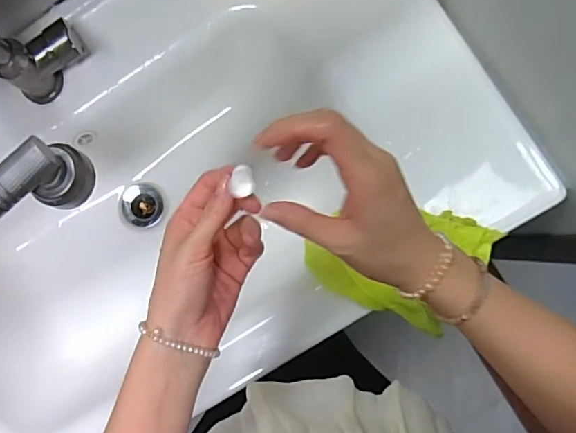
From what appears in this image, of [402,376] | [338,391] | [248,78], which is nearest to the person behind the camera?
[338,391]

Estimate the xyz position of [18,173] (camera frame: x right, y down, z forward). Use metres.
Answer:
(-0.182, -0.029, 0.310)

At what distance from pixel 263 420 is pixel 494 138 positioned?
376 mm

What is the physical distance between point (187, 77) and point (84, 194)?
0.885ft

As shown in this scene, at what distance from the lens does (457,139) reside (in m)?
0.571

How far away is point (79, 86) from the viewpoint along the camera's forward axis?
21.92 inches

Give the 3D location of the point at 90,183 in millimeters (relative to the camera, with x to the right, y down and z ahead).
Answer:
(-158, -26, 374)

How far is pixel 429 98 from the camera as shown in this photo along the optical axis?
1.877 ft

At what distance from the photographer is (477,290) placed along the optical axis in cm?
32.2

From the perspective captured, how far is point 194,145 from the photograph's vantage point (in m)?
0.650

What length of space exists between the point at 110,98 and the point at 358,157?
385 mm

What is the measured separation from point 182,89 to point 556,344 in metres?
0.464

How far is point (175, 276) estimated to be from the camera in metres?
0.313

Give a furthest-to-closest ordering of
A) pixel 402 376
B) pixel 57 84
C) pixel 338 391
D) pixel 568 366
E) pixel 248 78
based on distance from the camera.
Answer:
pixel 402 376 → pixel 248 78 → pixel 57 84 → pixel 338 391 → pixel 568 366

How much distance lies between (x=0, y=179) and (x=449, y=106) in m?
0.457

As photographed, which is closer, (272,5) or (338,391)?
(338,391)

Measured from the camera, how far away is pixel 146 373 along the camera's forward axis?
30.3cm

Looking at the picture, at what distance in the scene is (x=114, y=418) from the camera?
31.0 centimetres

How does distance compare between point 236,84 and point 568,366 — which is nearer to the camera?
point 568,366

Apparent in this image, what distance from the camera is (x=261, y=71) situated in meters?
0.607

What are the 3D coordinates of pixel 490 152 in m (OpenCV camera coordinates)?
(0.209, -0.066, 0.562)

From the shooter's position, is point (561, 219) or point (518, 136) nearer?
point (518, 136)

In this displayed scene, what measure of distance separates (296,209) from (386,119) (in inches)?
12.46
